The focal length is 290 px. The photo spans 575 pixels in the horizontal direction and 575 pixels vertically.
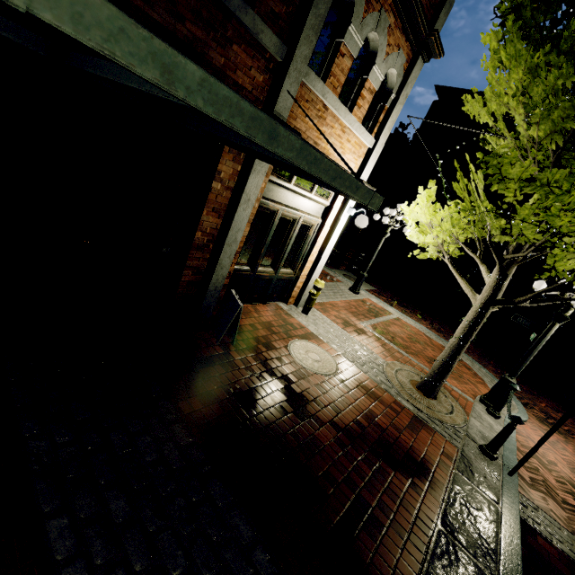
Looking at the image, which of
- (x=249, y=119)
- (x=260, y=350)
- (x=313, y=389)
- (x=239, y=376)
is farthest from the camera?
(x=260, y=350)

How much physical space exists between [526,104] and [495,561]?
5.91 metres

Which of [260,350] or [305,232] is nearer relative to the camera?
[260,350]

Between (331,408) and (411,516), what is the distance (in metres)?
1.54

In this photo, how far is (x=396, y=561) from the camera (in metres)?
2.76

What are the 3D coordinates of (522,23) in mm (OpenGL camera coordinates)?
(3719, 4174, -4551)

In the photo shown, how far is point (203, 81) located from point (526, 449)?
27.6ft

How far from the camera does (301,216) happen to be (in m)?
6.10

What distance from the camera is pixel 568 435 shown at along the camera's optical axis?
308 inches

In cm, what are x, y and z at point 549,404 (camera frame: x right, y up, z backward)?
(874, -391, -959)

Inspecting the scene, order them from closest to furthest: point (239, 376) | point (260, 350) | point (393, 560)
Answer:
point (393, 560) < point (239, 376) < point (260, 350)

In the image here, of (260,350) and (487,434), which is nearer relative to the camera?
(260,350)

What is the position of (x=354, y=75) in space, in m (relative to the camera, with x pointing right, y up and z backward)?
(1.20, 3.80, -5.16)

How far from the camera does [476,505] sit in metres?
3.80

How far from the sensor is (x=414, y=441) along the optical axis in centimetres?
452

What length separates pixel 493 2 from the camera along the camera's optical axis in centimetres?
7075

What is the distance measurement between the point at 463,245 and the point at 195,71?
6545 mm

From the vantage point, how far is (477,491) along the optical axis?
4.05 meters

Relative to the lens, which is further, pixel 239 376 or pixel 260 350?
pixel 260 350

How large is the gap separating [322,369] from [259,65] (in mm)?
4751

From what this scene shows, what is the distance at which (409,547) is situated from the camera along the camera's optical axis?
292 centimetres

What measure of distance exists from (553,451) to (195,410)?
8.13 m

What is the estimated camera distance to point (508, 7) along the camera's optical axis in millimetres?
3709
